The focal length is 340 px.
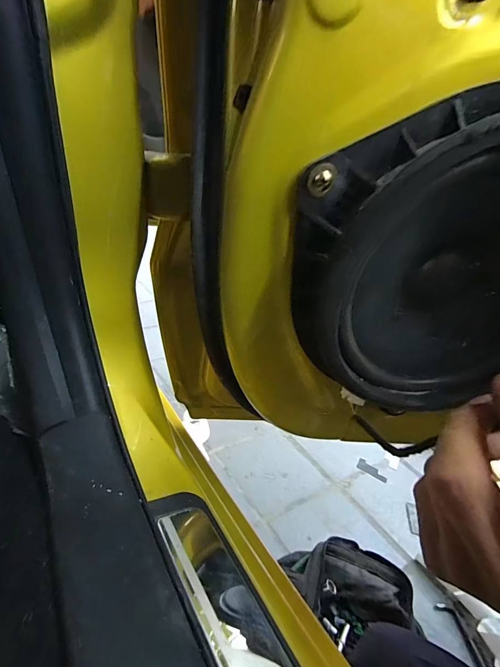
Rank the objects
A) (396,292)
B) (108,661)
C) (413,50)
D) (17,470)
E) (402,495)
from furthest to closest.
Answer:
(402,495), (17,470), (396,292), (413,50), (108,661)

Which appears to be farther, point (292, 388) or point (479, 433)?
point (292, 388)

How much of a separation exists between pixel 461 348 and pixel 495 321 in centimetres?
2.3

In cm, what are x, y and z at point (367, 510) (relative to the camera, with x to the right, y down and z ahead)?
(24.5, 39.8, 72.5)

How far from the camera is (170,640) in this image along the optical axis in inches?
5.84

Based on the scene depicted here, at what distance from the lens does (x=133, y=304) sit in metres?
0.32

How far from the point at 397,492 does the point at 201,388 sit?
2.023 feet

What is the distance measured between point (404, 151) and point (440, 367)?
0.13 meters

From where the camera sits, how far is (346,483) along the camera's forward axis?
0.78 m

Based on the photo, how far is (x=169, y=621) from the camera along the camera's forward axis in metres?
0.16

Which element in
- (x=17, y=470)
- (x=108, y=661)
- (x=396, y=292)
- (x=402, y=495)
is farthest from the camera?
(x=402, y=495)

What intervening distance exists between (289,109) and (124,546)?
0.26m

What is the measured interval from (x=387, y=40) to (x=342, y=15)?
0.02 m

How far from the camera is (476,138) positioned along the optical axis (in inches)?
7.24

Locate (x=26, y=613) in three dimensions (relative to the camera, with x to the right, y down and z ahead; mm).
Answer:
(-143, 181, 166)

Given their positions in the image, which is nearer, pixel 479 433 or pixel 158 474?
pixel 479 433

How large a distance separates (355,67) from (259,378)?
186 mm

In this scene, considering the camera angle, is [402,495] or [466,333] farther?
[402,495]

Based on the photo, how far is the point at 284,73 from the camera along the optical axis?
0.20 metres

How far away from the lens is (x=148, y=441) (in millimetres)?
292

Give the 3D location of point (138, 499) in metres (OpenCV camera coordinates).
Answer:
(-0.083, 0.125, 0.220)

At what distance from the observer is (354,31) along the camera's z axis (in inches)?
7.60

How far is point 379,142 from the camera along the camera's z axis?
0.682 feet
